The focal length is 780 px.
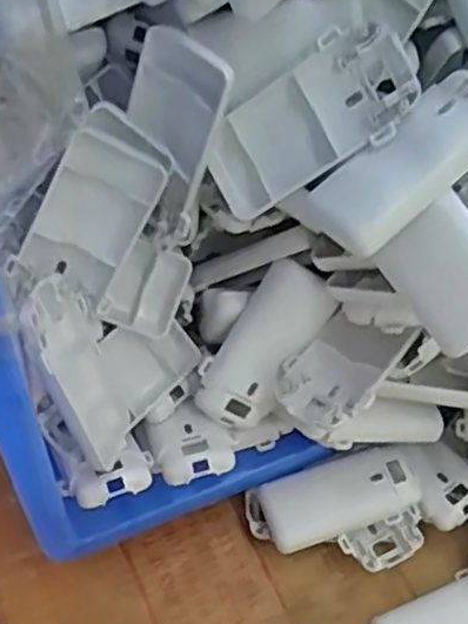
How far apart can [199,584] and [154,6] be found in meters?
0.306

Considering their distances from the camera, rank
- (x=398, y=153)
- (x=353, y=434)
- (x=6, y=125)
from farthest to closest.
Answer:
(x=353, y=434) > (x=398, y=153) > (x=6, y=125)

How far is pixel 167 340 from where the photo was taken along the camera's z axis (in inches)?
16.94

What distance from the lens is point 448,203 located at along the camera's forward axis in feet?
1.128

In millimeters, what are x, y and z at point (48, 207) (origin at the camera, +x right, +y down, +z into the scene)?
(-83, -45, 359)

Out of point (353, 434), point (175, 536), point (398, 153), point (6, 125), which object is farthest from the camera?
point (175, 536)

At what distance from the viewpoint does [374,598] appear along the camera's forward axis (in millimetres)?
450

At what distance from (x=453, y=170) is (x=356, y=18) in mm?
77

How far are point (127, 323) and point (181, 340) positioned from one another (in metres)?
0.037

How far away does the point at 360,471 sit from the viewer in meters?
0.458

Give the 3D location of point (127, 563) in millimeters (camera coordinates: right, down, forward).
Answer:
(-65, 152, 452)

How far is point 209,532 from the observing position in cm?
46.7

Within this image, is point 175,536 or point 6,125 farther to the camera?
point 175,536

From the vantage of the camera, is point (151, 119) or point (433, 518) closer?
point (151, 119)

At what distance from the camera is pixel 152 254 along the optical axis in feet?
1.329

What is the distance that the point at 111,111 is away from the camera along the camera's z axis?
14.12 inches

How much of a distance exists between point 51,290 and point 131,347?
0.069m

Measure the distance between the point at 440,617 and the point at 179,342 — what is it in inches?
8.84

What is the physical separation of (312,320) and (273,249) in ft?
0.138

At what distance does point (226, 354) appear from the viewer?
41.8 cm

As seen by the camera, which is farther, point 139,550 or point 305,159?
point 139,550

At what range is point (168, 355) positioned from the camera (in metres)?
0.430

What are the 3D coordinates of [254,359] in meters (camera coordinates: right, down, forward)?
(0.011, 0.026, 0.417)
